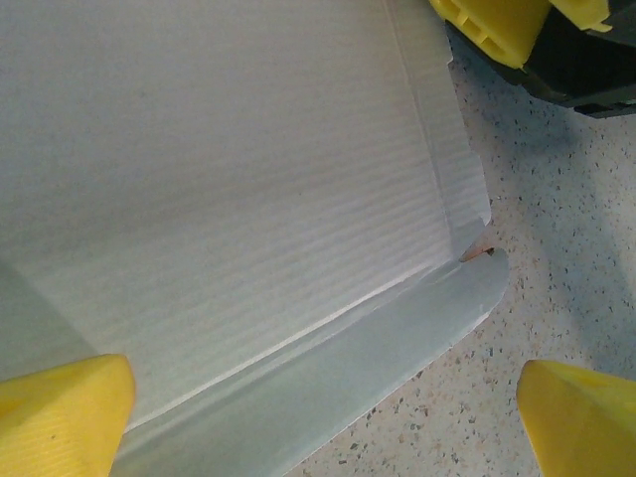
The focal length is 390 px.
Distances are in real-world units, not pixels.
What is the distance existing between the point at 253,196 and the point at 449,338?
101 mm

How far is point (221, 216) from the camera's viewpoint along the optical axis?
0.113 metres

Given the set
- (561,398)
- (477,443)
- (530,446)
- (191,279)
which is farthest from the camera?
(530,446)

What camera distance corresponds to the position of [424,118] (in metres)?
0.163

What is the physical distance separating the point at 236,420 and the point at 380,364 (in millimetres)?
56

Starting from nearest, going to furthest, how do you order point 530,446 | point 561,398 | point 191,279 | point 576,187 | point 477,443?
1. point 561,398
2. point 191,279
3. point 477,443
4. point 530,446
5. point 576,187

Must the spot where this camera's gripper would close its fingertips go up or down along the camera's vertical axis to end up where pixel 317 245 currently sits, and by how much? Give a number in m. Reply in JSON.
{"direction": "up", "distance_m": 0.032}

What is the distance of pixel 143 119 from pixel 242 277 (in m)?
0.051

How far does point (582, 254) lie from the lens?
23.3 centimetres

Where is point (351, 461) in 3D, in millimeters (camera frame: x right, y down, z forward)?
(11, 77, 132)

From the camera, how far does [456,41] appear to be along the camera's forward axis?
17.9cm

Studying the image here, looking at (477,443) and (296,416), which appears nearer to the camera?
(296,416)

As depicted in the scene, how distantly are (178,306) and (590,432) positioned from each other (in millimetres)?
95

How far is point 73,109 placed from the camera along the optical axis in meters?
0.094

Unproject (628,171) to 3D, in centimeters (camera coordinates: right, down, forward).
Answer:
(22.6, -4.8, 27.8)

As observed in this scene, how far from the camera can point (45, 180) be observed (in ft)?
0.296

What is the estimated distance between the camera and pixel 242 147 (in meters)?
0.118

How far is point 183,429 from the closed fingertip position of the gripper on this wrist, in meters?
0.042

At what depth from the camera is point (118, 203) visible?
0.098m

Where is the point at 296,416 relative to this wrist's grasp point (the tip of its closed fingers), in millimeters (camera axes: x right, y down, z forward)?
(-8, 21, 26)

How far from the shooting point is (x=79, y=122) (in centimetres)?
9.5

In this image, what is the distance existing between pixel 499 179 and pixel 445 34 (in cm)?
7.3

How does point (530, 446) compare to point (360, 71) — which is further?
point (530, 446)

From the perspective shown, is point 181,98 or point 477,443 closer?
point 181,98

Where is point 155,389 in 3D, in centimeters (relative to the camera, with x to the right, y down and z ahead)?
(-4.2, 3.9, 9.9)

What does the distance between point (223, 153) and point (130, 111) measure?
0.086 ft

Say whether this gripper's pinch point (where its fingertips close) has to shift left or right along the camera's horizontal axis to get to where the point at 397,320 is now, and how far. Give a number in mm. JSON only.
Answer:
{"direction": "right", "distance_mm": 29}
